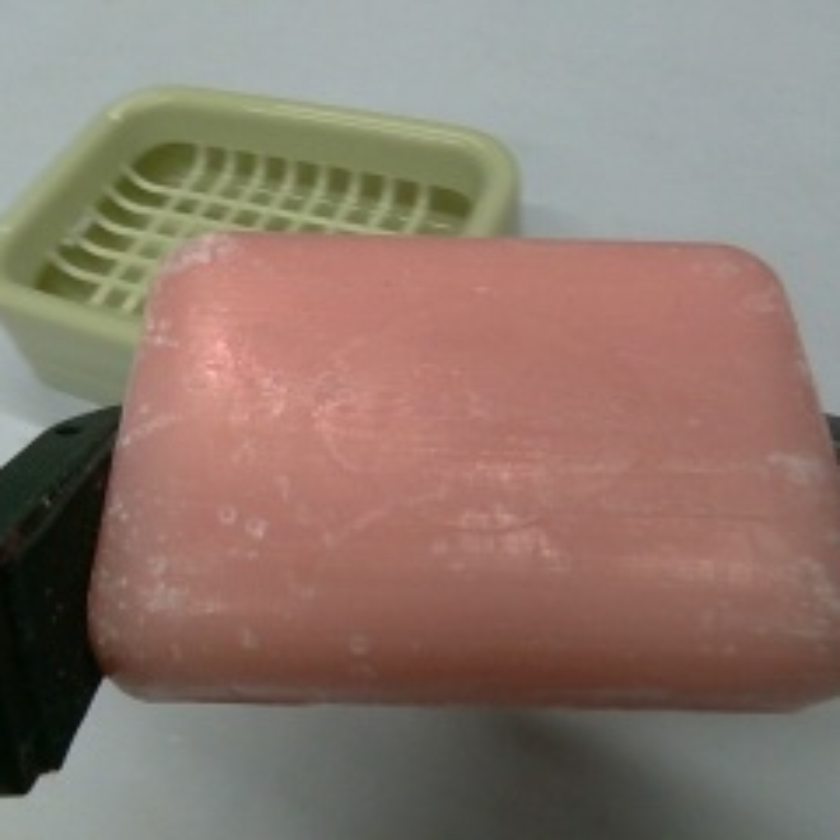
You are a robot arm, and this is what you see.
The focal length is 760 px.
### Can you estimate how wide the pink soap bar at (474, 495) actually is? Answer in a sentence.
The pink soap bar at (474, 495) is roughly 4.9 cm across.

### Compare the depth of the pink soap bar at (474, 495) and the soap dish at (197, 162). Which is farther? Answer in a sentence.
Comparing the pink soap bar at (474, 495) with the soap dish at (197, 162), the object at greater depth is the soap dish.

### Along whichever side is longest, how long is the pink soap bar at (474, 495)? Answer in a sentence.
Measured along its longest side, the pink soap bar at (474, 495) is about 7.0 cm.

